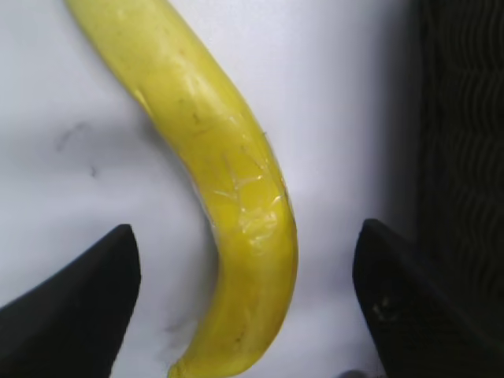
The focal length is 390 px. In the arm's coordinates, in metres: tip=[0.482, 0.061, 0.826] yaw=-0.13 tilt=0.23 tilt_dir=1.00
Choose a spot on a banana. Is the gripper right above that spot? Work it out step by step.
Banana: at (142, 38)
Where the gripper would land: (246, 242)
Error right in the picture ≈ -0.030 m
Error up in the picture ≈ 0.066 m
Picture right, in the arm's axes = (cos(yaw), sin(yaw)) = (cos(-0.13), sin(-0.13)) = (0.992, -0.130)
Picture up, in the arm's axes = (-sin(yaw), cos(yaw)) = (0.130, 0.992)
Move = error right × picture right + error up × picture up = -0.030 × (0.992, -0.130) + 0.066 × (0.130, 0.992) = (-0.021, 0.069) m
New position = tip + move = (0.482, 0.061) + (-0.021, 0.069) = (0.461, 0.130) m
Length of the move = √((-0.021)² + 0.069²) = 0.072 m
Lined up (within 0.02 m)? 0.072 ≥ 0.02, so no
